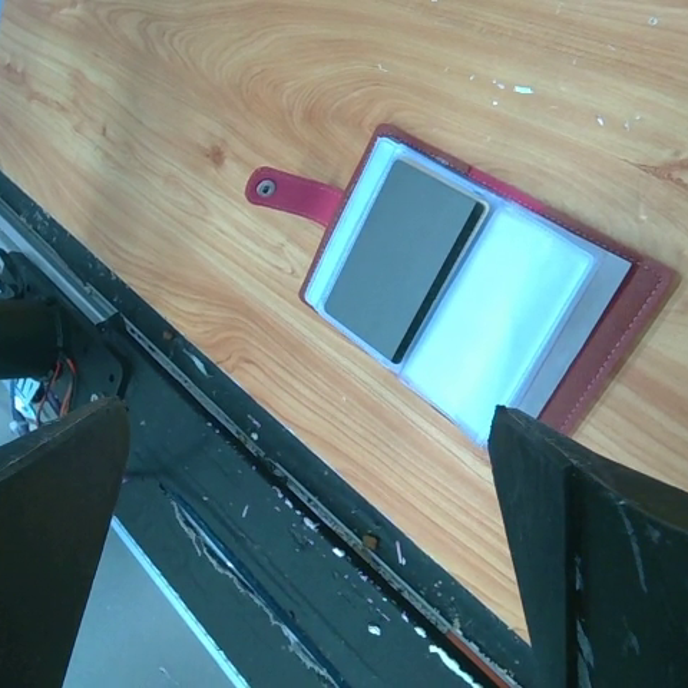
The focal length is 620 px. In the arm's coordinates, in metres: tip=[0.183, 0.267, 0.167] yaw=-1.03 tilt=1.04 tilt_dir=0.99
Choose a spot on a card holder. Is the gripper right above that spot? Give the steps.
Card holder: at (558, 290)
Spot straight below the gripper: (516, 386)
Error right in the picture ≈ 0.018 m
Error up in the picture ≈ 0.039 m
Picture right, in the arm's axes = (cos(yaw), sin(yaw)) = (cos(-1.03), sin(-1.03)) = (0.515, -0.857)
Picture up, in the arm's axes = (-sin(yaw), cos(yaw)) = (0.857, 0.515)
Move = error right × picture right + error up × picture up = 0.018 × (0.515, -0.857) + 0.039 × (0.857, 0.515) = (0.043, 0.005) m
Goal = tip + move = (0.183, 0.267) + (0.043, 0.005) = (0.226, 0.272) m
Length of the move = √(0.043² + 0.005²) = 0.043 m
Lined up (within 0.02 m)? 0.043 ≥ 0.02, so no
